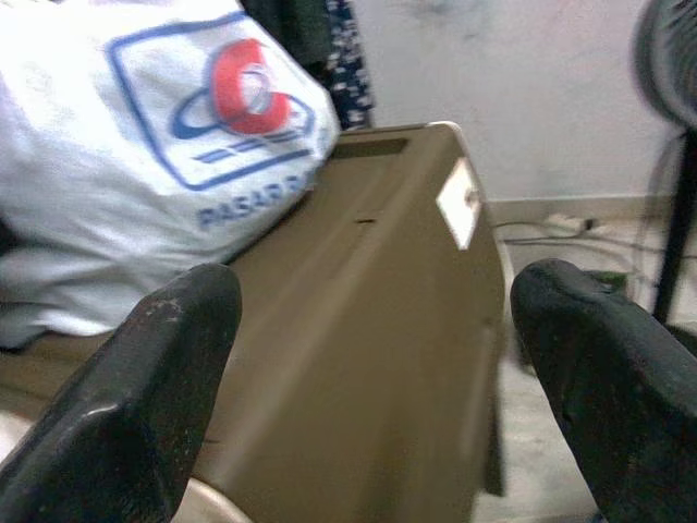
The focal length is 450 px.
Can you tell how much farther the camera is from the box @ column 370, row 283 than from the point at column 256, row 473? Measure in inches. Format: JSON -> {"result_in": 3.3}
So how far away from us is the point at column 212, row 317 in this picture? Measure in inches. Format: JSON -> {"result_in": 3.3}
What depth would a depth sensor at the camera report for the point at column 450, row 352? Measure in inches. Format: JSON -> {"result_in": 12.7}
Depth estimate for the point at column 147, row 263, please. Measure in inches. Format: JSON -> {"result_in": 10.6}
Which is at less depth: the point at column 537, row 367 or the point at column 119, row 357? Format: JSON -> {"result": "point at column 119, row 357"}
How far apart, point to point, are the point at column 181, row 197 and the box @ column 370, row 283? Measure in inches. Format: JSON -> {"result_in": 5.0}
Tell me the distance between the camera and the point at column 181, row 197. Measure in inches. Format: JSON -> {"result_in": 10.7}
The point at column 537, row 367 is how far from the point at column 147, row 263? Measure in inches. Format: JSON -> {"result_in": 9.5}
